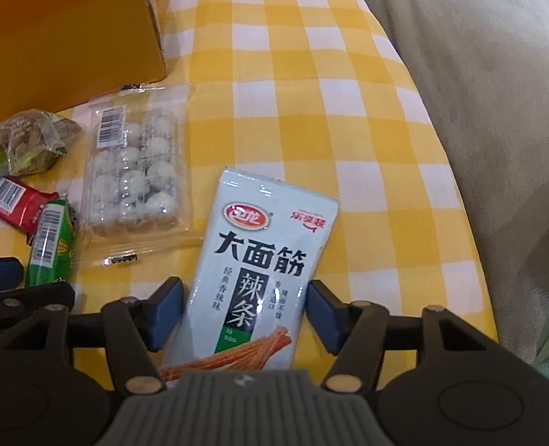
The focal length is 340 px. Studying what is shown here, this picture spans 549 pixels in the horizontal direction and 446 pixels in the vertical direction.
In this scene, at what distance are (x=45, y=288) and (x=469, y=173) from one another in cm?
36.8

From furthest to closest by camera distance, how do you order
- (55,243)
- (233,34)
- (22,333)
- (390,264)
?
(233,34)
(390,264)
(55,243)
(22,333)

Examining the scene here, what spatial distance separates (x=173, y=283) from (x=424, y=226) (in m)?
0.14

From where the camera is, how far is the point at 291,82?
0.20 meters

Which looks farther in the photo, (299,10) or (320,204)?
(299,10)

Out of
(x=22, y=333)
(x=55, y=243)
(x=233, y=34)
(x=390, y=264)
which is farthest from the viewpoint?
(x=233, y=34)

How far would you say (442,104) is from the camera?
1.124 ft

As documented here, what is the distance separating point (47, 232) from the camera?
0.14m

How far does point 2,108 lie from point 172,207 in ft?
0.48

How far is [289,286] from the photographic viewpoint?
138 mm

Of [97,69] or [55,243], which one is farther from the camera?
[97,69]

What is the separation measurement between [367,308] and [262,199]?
0.231ft

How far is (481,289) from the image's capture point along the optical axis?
169 mm

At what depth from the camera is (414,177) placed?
18.8cm

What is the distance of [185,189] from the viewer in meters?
0.17

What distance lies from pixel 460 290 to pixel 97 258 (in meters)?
0.20

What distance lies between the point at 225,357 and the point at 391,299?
0.288ft

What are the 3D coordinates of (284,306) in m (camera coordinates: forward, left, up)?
(0.136, -0.004, -0.034)

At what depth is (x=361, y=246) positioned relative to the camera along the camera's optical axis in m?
0.17

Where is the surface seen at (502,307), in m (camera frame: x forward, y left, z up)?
(0.269, -0.222, -0.083)

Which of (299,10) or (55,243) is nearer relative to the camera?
(55,243)

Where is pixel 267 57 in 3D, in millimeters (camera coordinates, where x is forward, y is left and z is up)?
(211, 3, 111)

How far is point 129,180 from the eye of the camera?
0.16 meters
